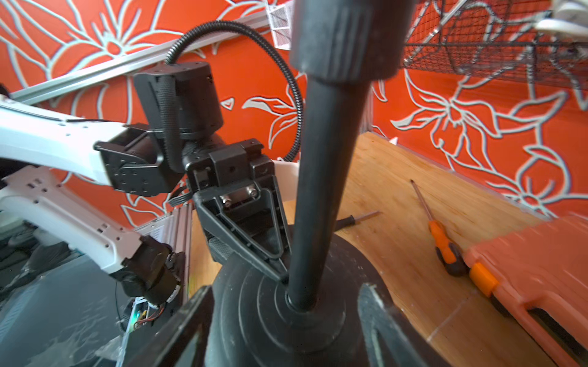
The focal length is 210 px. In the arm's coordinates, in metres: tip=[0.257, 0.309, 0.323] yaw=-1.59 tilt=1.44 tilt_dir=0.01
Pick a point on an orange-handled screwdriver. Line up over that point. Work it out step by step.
Orange-handled screwdriver: at (442, 235)
Going straight down, the gripper lands at: (299, 323)
Gap right in the image ≈ 0.245 m
Gap up in the image ≈ 0.222 m
Image right, in the arm's axes = (cos(yaw), sin(yaw)) = (cos(-1.59), sin(-1.59)) = (-0.019, -1.000)
Image up, in the arm's axes = (-sin(yaw), cos(yaw)) = (1.000, -0.019)
Move = gap right × image right + gap up × image up = 0.245 × (-0.019, -1.000) + 0.222 × (1.000, -0.019) = (0.217, -0.249) m
Target = tip + move = (0.257, 0.309) + (0.217, -0.249) = (0.474, 0.060) m
Distance to move = √(0.217² + (-0.249)²) = 0.330 m
Lined up already (within 0.02 m)? 0.330 ≥ 0.02, so no
